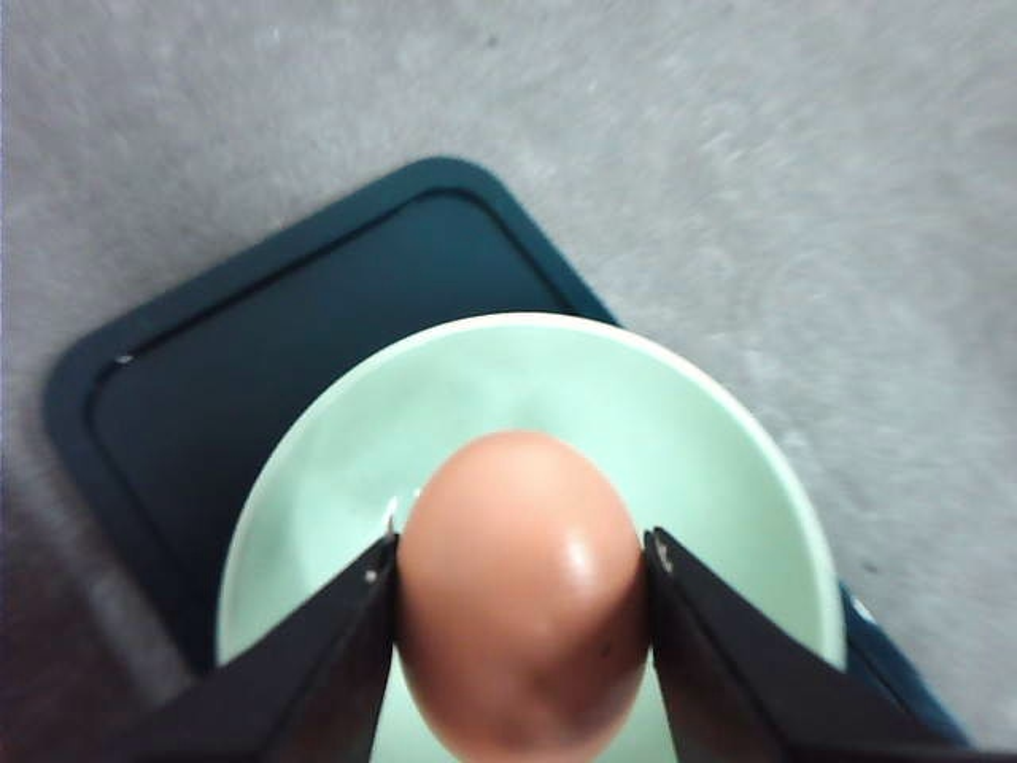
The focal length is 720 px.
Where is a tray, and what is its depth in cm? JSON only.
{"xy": [288, 352], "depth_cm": 23.4}
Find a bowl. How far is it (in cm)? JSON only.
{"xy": [699, 447], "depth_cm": 19.4}
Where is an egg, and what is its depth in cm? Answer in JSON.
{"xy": [523, 593], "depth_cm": 10.3}
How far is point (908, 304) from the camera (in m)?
0.282
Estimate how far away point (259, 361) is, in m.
0.231
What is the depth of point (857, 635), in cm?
22.9
